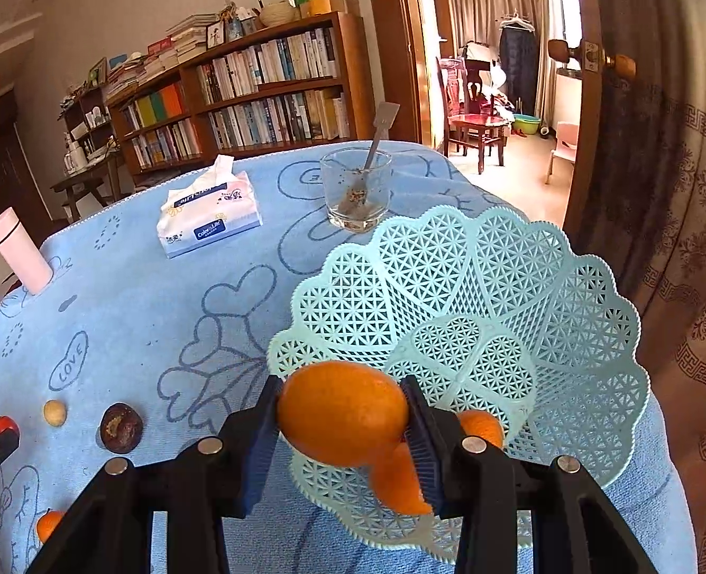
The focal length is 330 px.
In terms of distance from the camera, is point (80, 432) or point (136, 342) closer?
point (80, 432)

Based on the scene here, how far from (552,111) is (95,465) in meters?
4.807

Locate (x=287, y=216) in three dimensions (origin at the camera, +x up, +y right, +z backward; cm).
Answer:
(8.7, -7.9, -38.7)

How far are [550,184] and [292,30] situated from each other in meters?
2.231

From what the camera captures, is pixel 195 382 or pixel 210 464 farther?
pixel 195 382

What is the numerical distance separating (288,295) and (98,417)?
0.209 metres

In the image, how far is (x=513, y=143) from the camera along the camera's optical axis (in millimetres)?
3033

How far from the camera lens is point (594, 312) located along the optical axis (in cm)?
16.1

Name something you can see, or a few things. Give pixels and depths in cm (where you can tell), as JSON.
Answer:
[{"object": "small orange fruit", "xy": [47, 525]}, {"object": "orange citrus fruit", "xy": [342, 410], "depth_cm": 9.5}, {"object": "pale green lattice basket", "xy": [527, 326], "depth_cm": 20.3}]

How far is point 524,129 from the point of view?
3.311 meters

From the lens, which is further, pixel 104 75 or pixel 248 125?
pixel 104 75

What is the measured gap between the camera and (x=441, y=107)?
2275mm

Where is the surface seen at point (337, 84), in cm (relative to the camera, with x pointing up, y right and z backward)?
(73.7, -4.9, -101.8)

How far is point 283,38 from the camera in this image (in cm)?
98.5

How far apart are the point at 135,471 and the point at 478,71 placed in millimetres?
3158

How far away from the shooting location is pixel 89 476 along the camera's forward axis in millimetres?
157

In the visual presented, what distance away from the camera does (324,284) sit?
0.718 feet

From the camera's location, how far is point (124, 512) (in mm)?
43
